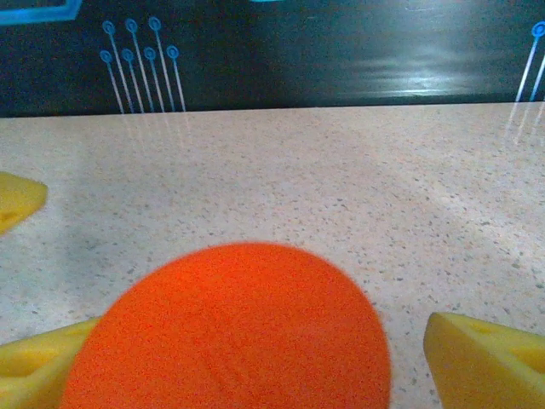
Relative to the camera, the point at [353, 143] sits at a depth of 15 inches.
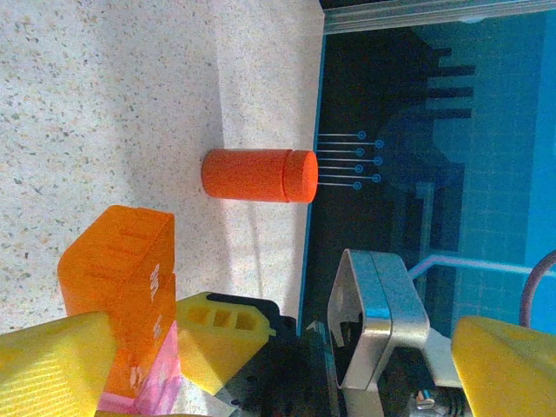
Relative to the camera, the point at [457, 400] sits at a depth of 4 inches.
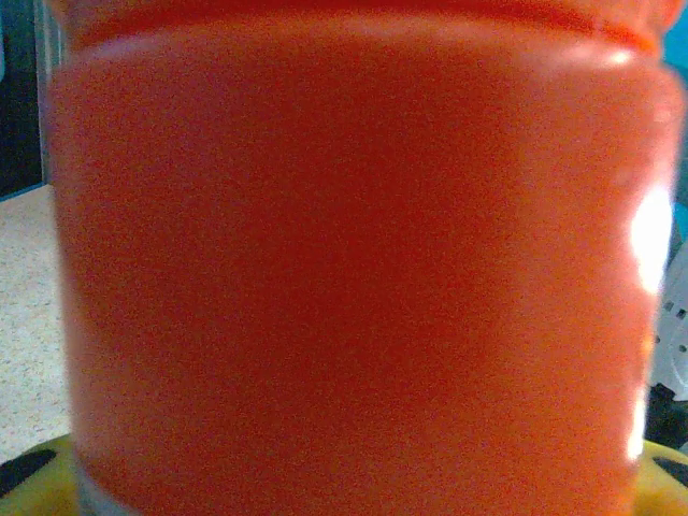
Relative to the camera, the point at [676, 317] sits at a depth of 13 inches.
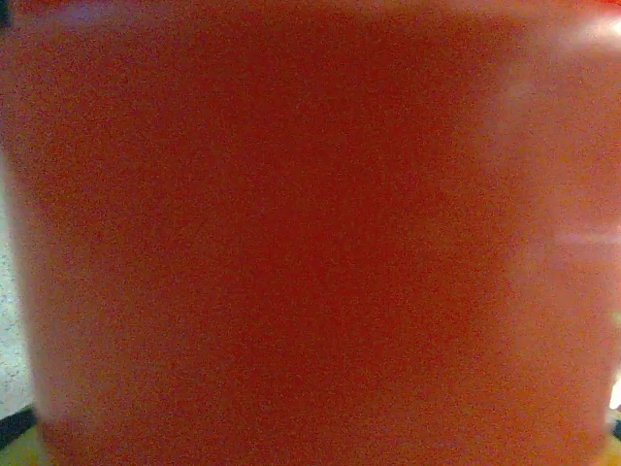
Relative to the camera, the point at [6, 327] sits at a depth of 12 inches.
